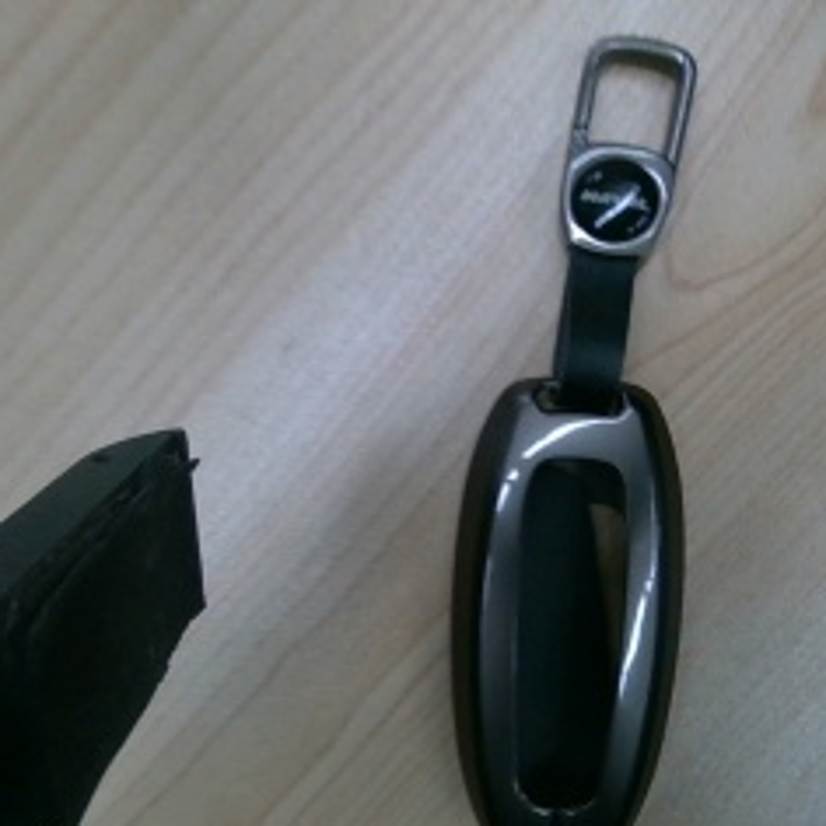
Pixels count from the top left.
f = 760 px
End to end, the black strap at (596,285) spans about 2.8 centimetres.
